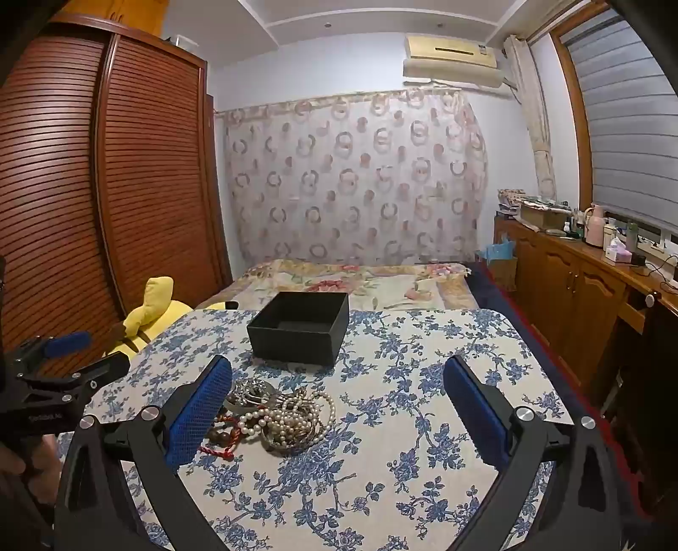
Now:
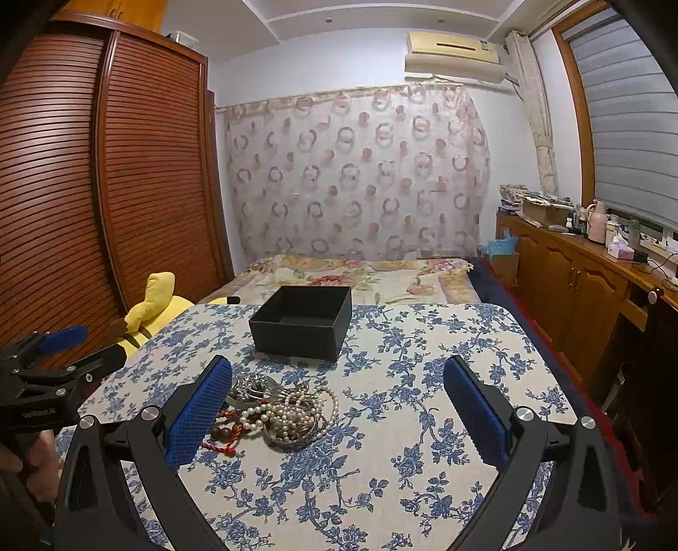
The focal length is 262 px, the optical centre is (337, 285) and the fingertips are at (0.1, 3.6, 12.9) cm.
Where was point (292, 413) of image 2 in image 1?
[289, 418]
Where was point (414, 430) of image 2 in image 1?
[410, 435]
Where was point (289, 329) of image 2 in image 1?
[287, 335]
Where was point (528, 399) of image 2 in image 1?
[524, 403]
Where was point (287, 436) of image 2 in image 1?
[285, 440]
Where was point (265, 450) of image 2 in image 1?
[263, 455]
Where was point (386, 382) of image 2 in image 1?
[382, 388]
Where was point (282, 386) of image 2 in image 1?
[280, 392]
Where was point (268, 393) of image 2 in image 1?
[265, 398]
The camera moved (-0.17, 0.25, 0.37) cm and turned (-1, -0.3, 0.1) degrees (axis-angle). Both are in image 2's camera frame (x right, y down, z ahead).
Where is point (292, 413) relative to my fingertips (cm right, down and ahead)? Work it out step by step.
Match in image 1: (289, 418)
Lens distortion: too large to triangulate
Depth by eye ≈ 24.7 cm
Right of the camera ≈ -4.7 cm
Down from the camera ≈ 13.3 cm
Offset = (right, down, depth) - fingertips = (-4.7, 13.3, 24.7) - (0.1, 3.6, 12.9) = (-4.8, 9.7, 11.8) cm
Would closing now pinch that exact spot? no
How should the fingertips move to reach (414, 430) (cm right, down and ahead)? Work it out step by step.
Match in image 1: (410, 435)
Lens distortion: too large to triangulate
Depth by eye ≈ 23.2 cm
Right of the camera ≈ 7.9 cm
Down from the camera ≈ 15.0 cm
Offset = (right, down, depth) - fingertips = (7.9, 15.0, 23.2) - (0.1, 3.6, 12.9) = (7.8, 11.4, 10.3) cm
Would closing now pinch that exact spot? no
